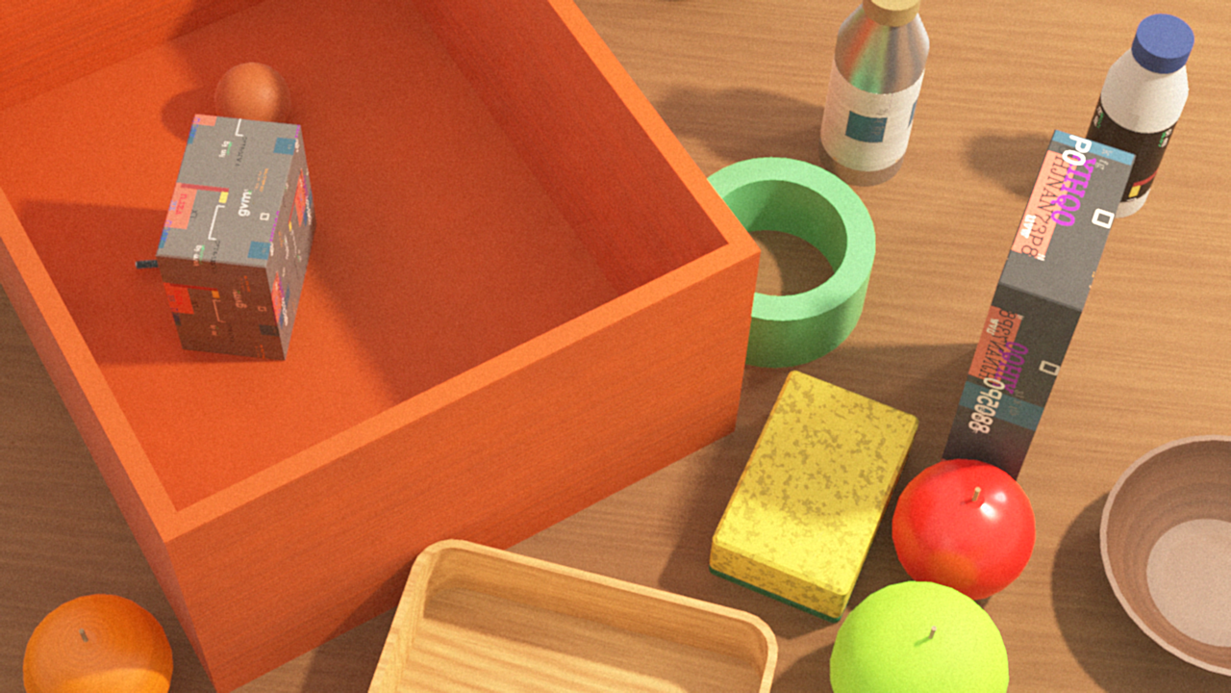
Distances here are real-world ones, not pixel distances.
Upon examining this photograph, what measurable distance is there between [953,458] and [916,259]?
0.484ft

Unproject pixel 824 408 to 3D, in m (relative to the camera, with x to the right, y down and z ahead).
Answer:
(0.108, 0.032, 1.090)

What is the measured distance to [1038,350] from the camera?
978mm

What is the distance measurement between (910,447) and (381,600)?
282mm

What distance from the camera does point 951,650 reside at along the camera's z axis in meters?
0.978

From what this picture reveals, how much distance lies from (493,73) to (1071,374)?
14.20 inches

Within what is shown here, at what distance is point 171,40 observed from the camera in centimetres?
125.1

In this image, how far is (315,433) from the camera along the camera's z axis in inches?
43.86

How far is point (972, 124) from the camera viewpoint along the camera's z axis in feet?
4.055

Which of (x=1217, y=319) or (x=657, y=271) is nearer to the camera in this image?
(x=657, y=271)

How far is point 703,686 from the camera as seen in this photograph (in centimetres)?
104.4

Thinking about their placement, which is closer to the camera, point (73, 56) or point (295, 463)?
point (295, 463)

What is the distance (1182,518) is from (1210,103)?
283 mm

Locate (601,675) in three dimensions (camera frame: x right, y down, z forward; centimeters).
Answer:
(-0.7, 16.2, 104.6)

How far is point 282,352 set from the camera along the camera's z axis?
3.705 feet

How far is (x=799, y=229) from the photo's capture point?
3.887 feet
